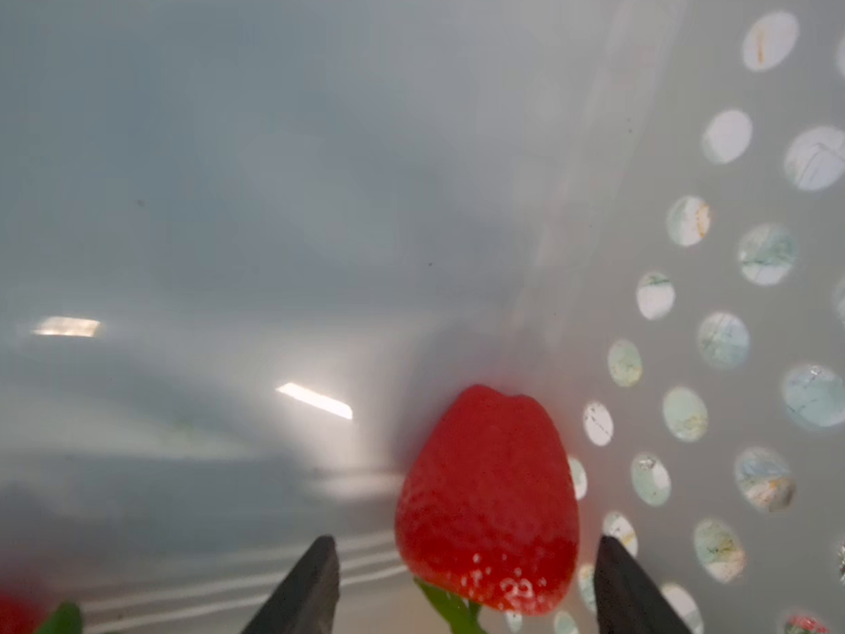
Aligning with the strawberry at (488, 498). Lateral correction? Vertical correction (cm)? Answer: Right 0.6 cm, up 1.1 cm.
How far forward until the jaws are level with the strawberry at (488, 498) (cm)? Answer: About 0.6 cm.
